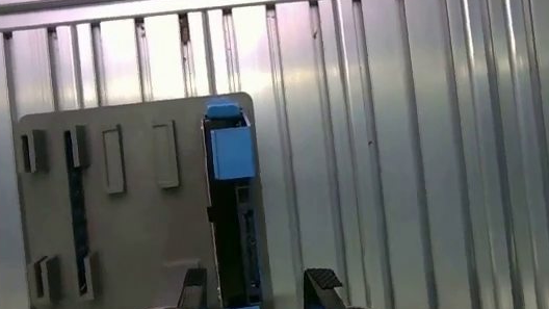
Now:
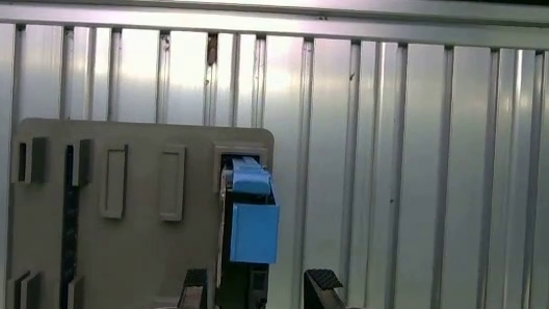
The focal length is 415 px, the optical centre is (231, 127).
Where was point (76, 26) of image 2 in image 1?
[58, 26]
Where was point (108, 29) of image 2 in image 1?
[87, 25]
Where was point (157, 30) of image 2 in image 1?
[132, 19]
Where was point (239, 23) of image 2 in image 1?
[205, 1]
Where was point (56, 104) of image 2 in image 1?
[50, 99]
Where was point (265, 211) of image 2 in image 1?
[239, 133]
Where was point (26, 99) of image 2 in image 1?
[22, 98]
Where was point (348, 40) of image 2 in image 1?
[306, 1]
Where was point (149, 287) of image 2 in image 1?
[158, 253]
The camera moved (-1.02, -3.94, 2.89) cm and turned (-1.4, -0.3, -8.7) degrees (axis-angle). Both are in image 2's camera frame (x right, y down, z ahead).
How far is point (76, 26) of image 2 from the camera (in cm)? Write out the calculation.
Match in image 1: (58, 26)
Lens distortion: small
Corrected for the turn = (58, 26) rotated by (1.4, 0.3, 8.7) degrees = (77, -10)
Disparity in y = -10 − 26 = -36 px
Pixels from centre = -10 − 127 = -137 px
Depth = (focal length × move down − pixels from centre × move ahead) / disparity = (415 × (-3.94) − (-137) × 2.89) / (-36) = (-1635.1 − (-395.93)) / (-36) = -1239.17 / (-36) = 34.4 cm
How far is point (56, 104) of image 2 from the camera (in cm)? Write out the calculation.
Match in image 1: (50, 99)
Lens distortion: small
Corrected for the turn = (50, 99) rotated by (1.4, 0.3, 8.7) degrees = (59, 62)
Disparity in y = 62 − 104 = -42 px
Pixels from centre = 62 − 127 = -65 px
Depth = (focal length × move down − pixels from centre × move ahead) / disparity = (415 × (-3.94) − (-65) × 2.89) / (-42) = (-1635.1 − (-187.85)) / (-42) = -1447.25 / (-42) = 34.5 cm
